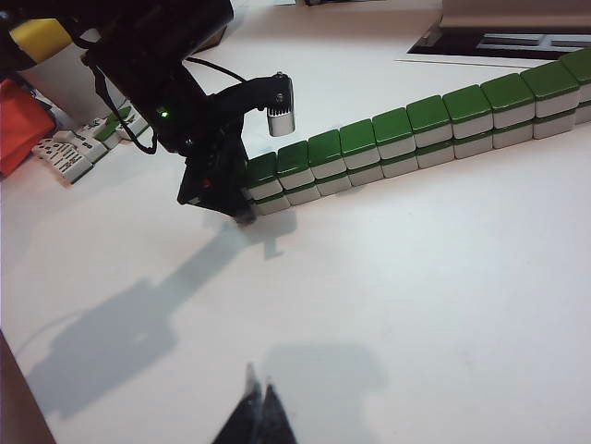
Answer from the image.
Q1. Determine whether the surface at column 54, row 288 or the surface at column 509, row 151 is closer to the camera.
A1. surface at column 509, row 151

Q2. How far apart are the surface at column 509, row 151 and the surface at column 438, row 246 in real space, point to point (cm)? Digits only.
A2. 11.8

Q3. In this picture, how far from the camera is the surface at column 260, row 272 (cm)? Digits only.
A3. 39.1

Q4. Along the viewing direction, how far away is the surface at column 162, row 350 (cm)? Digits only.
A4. 37.4

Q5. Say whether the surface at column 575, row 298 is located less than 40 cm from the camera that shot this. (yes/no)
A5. yes

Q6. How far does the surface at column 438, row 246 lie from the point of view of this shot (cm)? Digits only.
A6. 33.7

